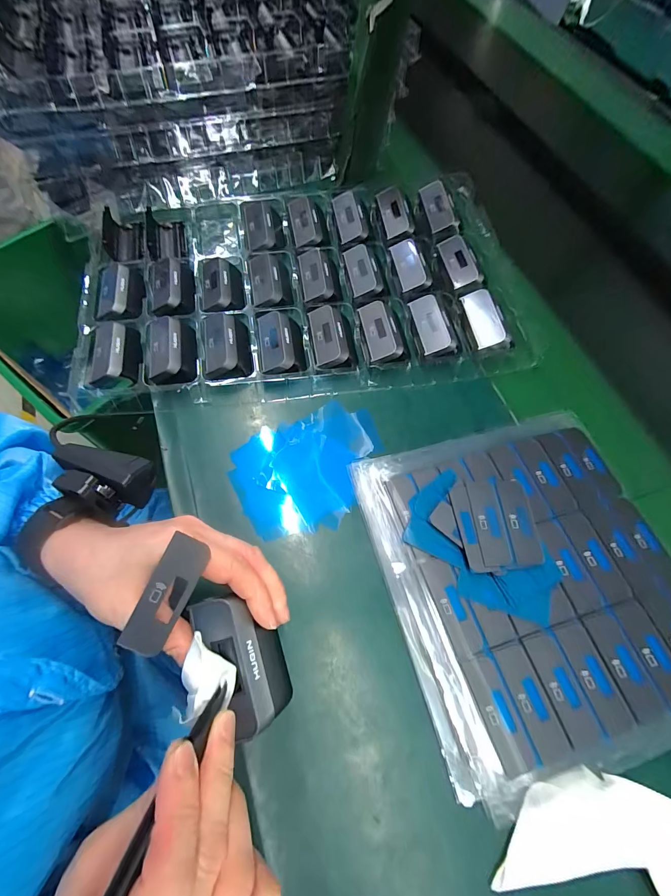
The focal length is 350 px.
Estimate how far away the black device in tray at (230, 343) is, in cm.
37.5
